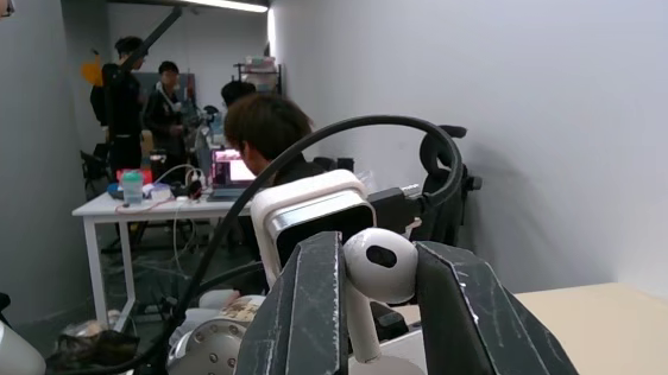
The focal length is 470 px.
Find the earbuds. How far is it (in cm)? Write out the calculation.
Pixel: (376, 274)
Endpoints: (380, 228), (380, 302)
Span in the image = 302 - 228 = 74 px
Physical span: about 1.6 cm
Depth = focal length * physical span / span in the image = 470 * 1.6 / 74 = 10.2 cm
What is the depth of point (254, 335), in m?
0.067
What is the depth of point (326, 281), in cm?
7.5
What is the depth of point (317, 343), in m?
0.063
